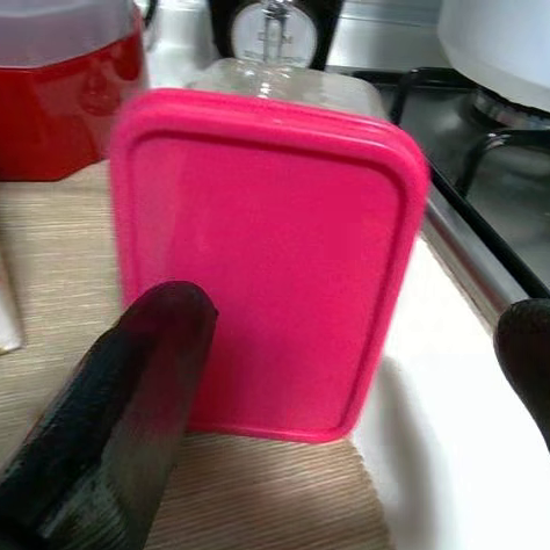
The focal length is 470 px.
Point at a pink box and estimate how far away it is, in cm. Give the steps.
Position in the image: (267, 262)
Opposite edges: (118, 251), (400, 284)
Span in pixels = sqrt((400 - 118)**2 + (284 - 251)**2) = 284 px
Real span ~ 6.3 cm
Distance from the camera = focal length * real span / span in pixels = 470 * 6.3 / 284 = 10.4 cm
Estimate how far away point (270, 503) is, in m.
0.122
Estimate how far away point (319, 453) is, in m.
0.134
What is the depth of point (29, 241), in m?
0.179
